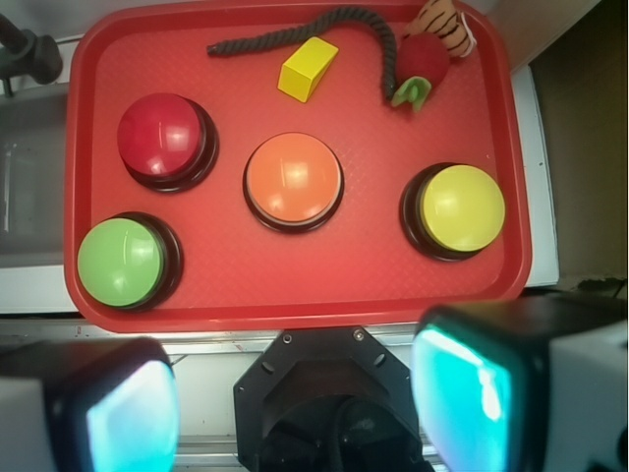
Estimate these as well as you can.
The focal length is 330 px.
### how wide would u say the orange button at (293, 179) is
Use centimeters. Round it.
8 centimeters

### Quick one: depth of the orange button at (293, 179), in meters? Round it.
0.26 meters

